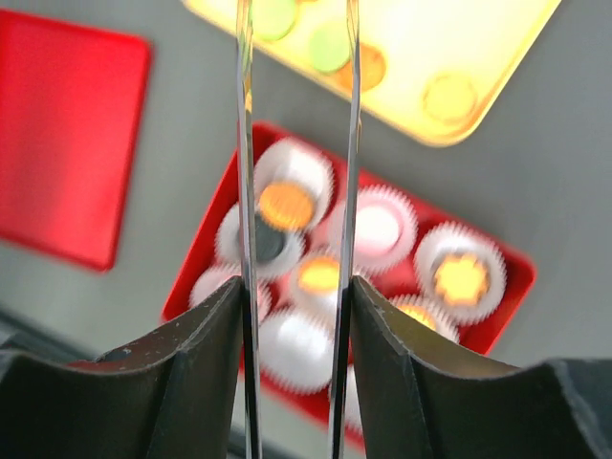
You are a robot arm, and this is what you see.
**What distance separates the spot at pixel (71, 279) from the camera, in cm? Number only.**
42.0

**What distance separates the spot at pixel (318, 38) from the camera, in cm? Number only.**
32.8

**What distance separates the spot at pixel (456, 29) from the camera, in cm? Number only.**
31.5

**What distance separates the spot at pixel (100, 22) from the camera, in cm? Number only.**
38.2

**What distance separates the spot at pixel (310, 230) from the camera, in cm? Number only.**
34.4

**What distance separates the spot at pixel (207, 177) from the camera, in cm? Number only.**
37.5

